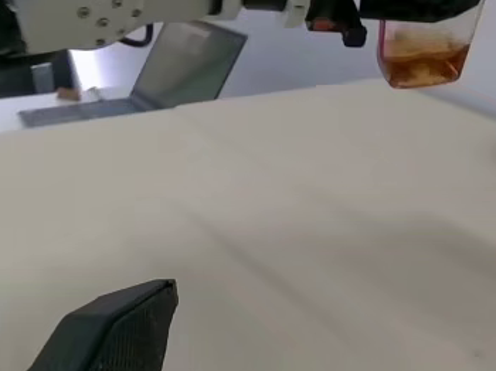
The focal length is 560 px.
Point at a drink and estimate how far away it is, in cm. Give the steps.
Location: (418, 60)
Endpoints: (381, 59), (465, 59)
Apparent size = 465 - 381 = 84 px
True size ≈ 5.6 cm
Distance = focal length · true size / apparent size = 560 · 5.6 / 84 = 37.3 cm
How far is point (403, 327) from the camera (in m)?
0.366
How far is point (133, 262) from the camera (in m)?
0.414
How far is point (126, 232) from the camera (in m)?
0.451
